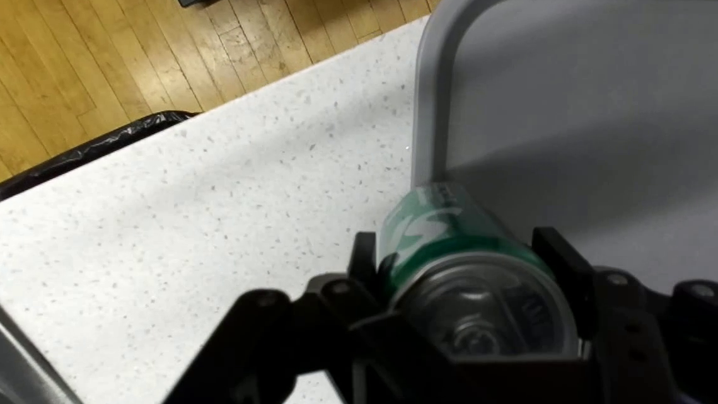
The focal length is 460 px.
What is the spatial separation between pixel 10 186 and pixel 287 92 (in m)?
0.619

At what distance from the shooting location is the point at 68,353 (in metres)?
0.312

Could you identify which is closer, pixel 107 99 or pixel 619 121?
pixel 619 121

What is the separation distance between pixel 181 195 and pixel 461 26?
185mm

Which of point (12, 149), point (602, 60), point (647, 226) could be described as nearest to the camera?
point (602, 60)

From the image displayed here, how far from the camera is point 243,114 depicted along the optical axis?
26.3 cm

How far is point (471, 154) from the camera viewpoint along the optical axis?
0.267m

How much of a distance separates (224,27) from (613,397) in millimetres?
1216

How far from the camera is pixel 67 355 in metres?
0.312

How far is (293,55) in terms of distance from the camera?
1149mm

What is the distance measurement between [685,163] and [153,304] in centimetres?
33.3

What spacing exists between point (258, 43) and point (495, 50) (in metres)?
1.000

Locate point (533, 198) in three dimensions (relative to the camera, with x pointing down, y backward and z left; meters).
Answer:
(-0.002, -0.271, -0.103)

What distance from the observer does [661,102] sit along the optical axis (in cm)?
25.1

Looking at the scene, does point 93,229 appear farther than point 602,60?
Yes

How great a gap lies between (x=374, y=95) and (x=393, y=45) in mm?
28

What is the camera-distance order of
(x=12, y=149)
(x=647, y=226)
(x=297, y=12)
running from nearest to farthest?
(x=647, y=226), (x=297, y=12), (x=12, y=149)

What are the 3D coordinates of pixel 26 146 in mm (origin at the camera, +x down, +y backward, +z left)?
(-148, -1258, 888)

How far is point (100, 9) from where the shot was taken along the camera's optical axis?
45.07 inches

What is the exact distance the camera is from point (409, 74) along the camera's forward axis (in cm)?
25.4

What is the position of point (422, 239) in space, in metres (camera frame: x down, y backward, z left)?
(0.012, -0.150, -0.021)

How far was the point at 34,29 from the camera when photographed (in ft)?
3.834

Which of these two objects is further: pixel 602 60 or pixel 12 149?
pixel 12 149
